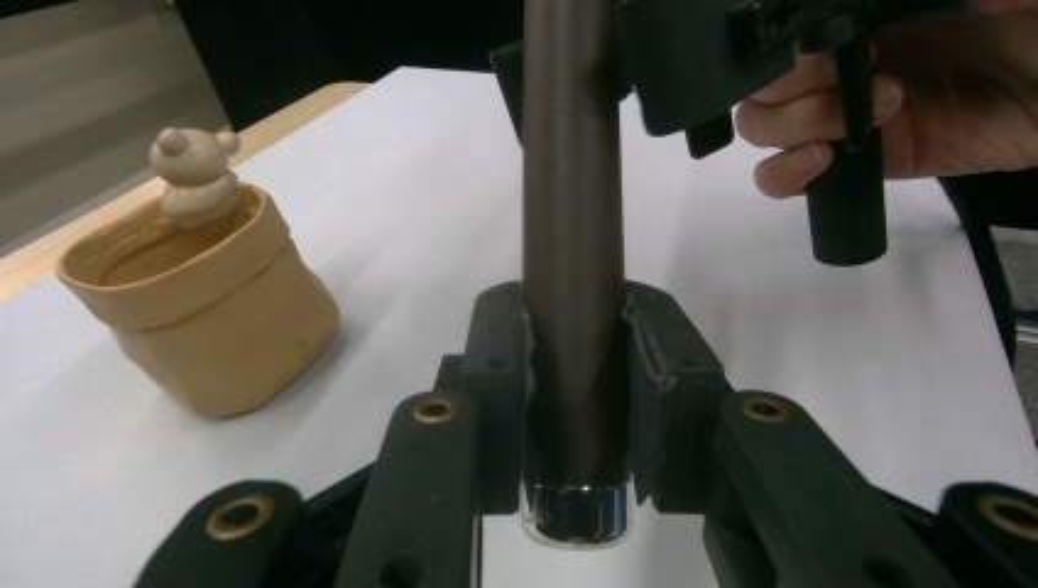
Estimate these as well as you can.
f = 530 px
- Can I get the width of the tan pot?
- 7.8cm.
